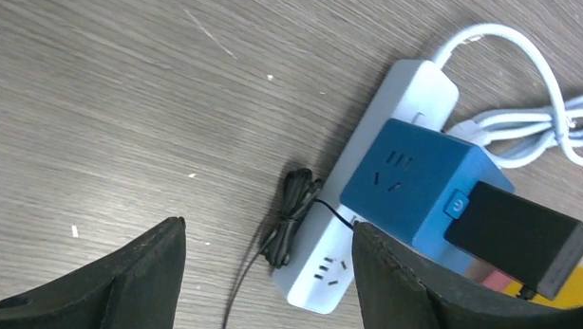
<question>How far back from the lens is point x=235, y=310?</question>
<answer>approximately 0.272 meters</answer>
<question>Find the depth of point x=307, y=148.</question>
<answer>approximately 0.264 meters</answer>
<question>Checking: how far is point x=271, y=100 from my camera right now?</question>
<answer>approximately 0.245 meters</answer>
<question>I'd like the distance from the camera to point x=59, y=267.</question>
<answer>approximately 0.215 meters</answer>
